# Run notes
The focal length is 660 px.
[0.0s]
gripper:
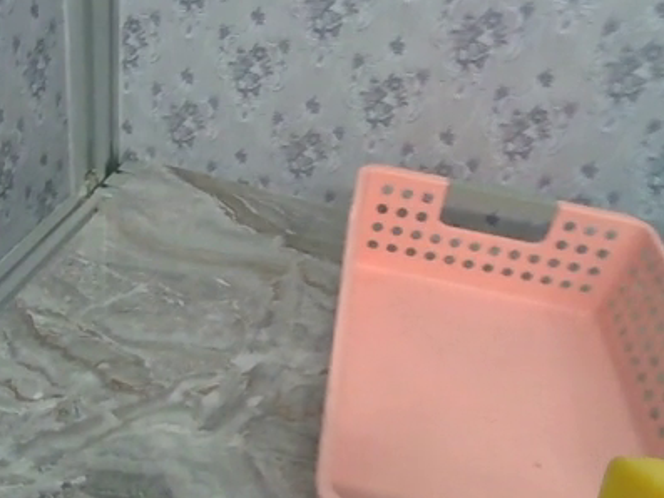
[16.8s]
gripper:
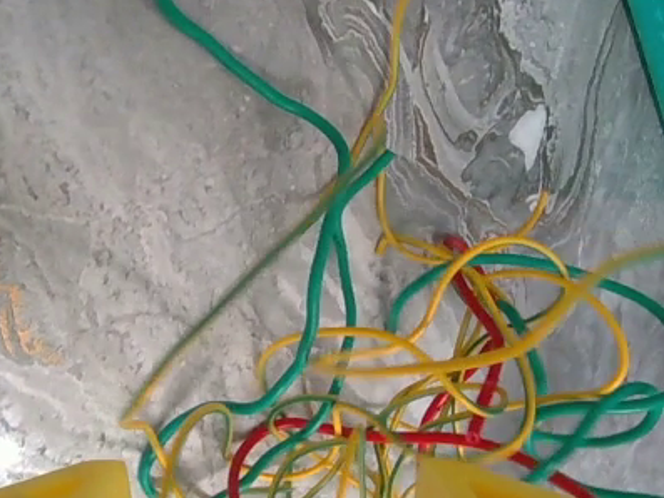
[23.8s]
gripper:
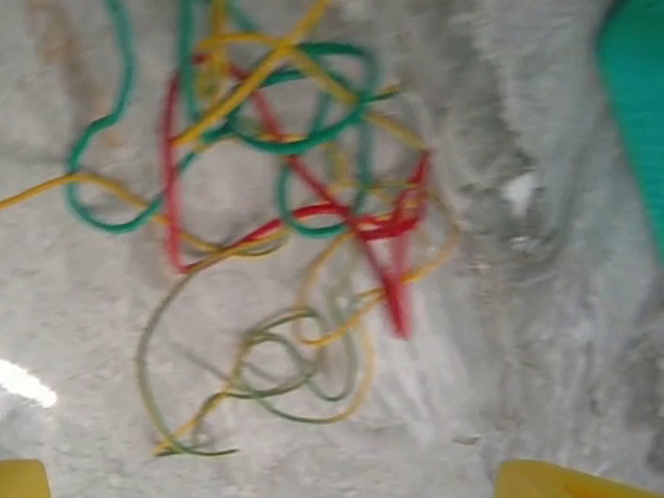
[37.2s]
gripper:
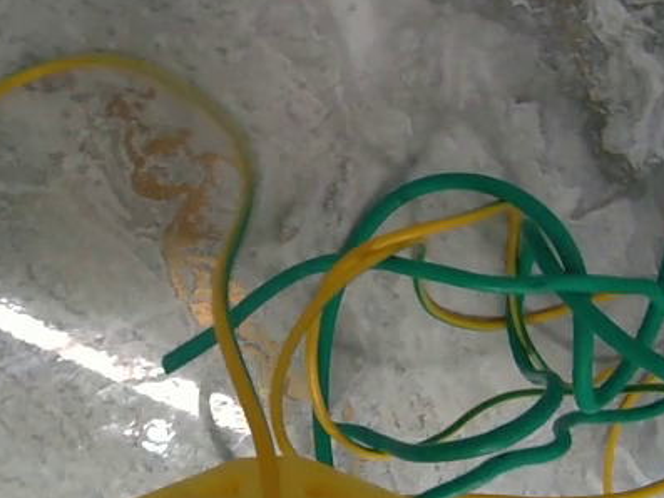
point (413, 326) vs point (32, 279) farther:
point (413, 326)
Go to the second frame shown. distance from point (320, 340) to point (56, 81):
4.1 inches
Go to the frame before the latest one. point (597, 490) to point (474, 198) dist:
8.1 inches
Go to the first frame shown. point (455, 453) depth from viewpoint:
15.1 inches
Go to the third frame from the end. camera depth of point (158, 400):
6.0 inches
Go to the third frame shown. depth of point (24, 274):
7.0 inches
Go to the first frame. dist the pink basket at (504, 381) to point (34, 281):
12.8 inches
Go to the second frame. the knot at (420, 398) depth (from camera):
8.9 inches
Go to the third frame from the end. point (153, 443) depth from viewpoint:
6.1 inches
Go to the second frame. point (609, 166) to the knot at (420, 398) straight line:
4.8 inches
